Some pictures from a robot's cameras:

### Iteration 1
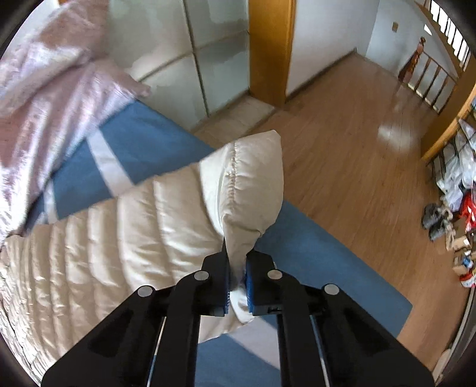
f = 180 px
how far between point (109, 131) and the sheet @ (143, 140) 10.0 centimetres
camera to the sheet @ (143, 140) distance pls 26.0 centimetres
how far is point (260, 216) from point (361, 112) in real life 147.6 centimetres
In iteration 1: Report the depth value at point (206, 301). 6.6 centimetres

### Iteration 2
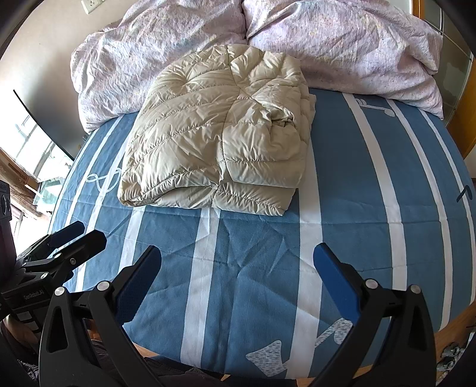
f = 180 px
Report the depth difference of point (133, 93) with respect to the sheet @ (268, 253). 20.9 centimetres
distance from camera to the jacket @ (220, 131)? 19.6 centimetres
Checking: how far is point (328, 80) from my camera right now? 32.2 centimetres
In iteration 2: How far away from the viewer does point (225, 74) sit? 25.1 centimetres
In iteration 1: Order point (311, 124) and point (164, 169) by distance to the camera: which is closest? point (164, 169)
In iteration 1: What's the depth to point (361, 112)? 105.4 centimetres
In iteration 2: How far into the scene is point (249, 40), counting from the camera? 33.8 centimetres
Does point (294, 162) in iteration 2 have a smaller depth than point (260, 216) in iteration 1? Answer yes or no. no
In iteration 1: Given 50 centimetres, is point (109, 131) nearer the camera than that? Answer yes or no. yes
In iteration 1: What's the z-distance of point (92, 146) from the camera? 26.5 centimetres
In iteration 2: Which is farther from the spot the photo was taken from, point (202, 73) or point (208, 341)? point (202, 73)
